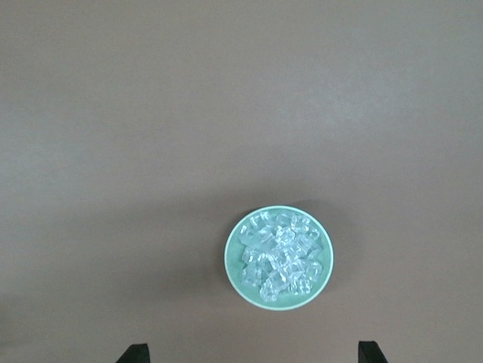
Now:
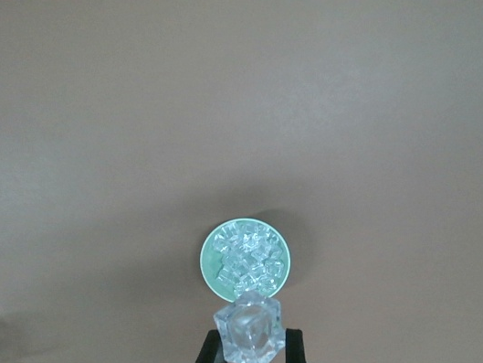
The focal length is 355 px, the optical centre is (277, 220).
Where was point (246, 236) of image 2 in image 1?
[280, 229]
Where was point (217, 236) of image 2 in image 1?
[246, 227]
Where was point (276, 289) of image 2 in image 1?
[313, 294]
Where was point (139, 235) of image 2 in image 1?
[153, 217]
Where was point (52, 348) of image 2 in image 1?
[41, 340]
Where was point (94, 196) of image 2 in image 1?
[105, 167]
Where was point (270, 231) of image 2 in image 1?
[310, 223]
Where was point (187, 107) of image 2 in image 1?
[224, 70]
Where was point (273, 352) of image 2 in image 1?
moved
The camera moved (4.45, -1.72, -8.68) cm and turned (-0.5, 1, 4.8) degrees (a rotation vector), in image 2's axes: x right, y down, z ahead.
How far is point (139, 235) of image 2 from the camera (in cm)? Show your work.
Match in image 1: (153, 217)
Lens distortion: small
Corrected for the turn = (153, 217) rotated by (0.5, -1, -4.8) degrees = (146, 225)
Parallax in y = 225 - 235 = -10 px
Pixels from centre = 225 - 220 = 5 px
Depth = (focal length * move down - pixels from centre * move ahead) / parallax = (355 * (-1.72) - 5 * (-8.68)) / (-10) = (-610.6 - (-43.4)) / (-10) = -567.2 / (-10) = 56.7 cm
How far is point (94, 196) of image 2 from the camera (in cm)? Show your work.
Match in image 1: (105, 167)
Lens distortion: small
Corrected for the turn = (105, 167) rotated by (0.5, -1, -4.8) degrees = (93, 178)
Parallax in y = 178 - 196 = -18 px
Pixels from centre = 178 - 220 = -42 px
Depth = (focal length * move down - pixels from centre * move ahead) / parallax = (355 * (-1.72) - (-42) * (-8.68)) / (-18) = (-610.6 - 364.56) / (-18) = -975.16 / (-18) = 54.2 cm
